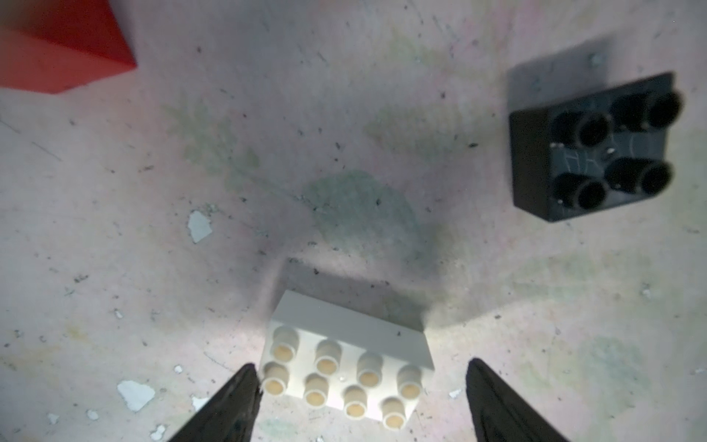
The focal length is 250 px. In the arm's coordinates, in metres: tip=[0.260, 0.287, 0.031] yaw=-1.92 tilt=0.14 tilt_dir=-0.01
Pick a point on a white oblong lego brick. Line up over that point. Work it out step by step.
White oblong lego brick: pixel (345, 364)
Spot straight below the gripper: (358, 370)
Offset right in the image ≈ -0.004 m
Offset up in the image ≈ 0.005 m
Image right, in the arm's axes = (cos(yaw), sin(yaw)) = (cos(-1.92), sin(-1.92)) = (-0.342, -0.940)
Image up, in the arm's axes = (-sin(yaw), cos(yaw)) = (0.940, -0.342)
Move = offset right × image right + offset up × image up = -0.004 × (-0.342, -0.940) + 0.005 × (0.940, -0.342) = (0.006, 0.002) m
Target = tip + move = (0.260, 0.287) + (0.006, 0.002) = (0.266, 0.289) m
Distance to move = √(0.006² + 0.002²) = 0.006 m
Already lined up (within 0.02 m)? 0.006 < 0.02, so yes
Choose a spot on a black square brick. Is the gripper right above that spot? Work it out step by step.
Black square brick: pixel (590, 150)
Spot straight below the gripper: (358, 370)
Offset right in the image ≈ 0.063 m
Offset up in the image ≈ 0.076 m
Image right, in the arm's axes = (cos(yaw), sin(yaw)) = (cos(-1.92), sin(-1.92)) = (-0.342, -0.940)
Image up, in the arm's axes = (-sin(yaw), cos(yaw)) = (0.940, -0.342)
Move = offset right × image right + offset up × image up = 0.063 × (-0.342, -0.940) + 0.076 × (0.940, -0.342) = (0.050, -0.085) m
Target = tip + move = (0.260, 0.287) + (0.050, -0.085) = (0.310, 0.202) m
Distance to move = √(0.050² + (-0.085)²) = 0.099 m
Lined up (within 0.02 m)? 0.099 ≥ 0.02, so no
